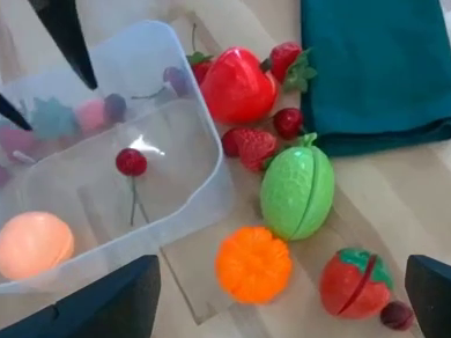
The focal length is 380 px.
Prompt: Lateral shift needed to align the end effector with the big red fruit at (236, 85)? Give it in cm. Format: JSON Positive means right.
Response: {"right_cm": -2.8}

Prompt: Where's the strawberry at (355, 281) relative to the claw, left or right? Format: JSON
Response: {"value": "right"}

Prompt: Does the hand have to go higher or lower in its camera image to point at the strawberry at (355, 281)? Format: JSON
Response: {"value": "down"}

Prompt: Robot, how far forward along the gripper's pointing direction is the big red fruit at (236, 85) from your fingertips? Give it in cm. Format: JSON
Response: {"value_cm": 19.8}

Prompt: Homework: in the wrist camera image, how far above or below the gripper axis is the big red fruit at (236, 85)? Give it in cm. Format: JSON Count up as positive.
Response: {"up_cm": 4.3}

